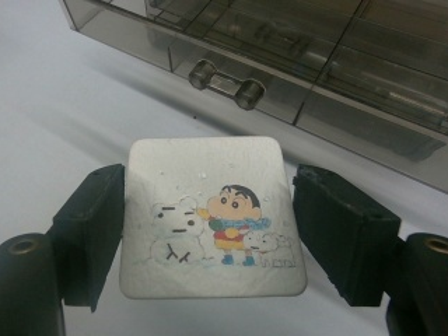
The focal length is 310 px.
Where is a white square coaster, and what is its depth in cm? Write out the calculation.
Pixel: (212, 247)
Endpoints: (125, 219), (293, 215)
Size in the image = √((293 − 125)² + (219 − 215)²) = 168 px
True size ≈ 4.8 cm
Distance = focal length × true size ÷ size in the image = 310 × 4.8 ÷ 168 = 8.9 cm
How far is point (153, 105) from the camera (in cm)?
24.5
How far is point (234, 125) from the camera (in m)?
0.232
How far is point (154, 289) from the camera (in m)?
0.079
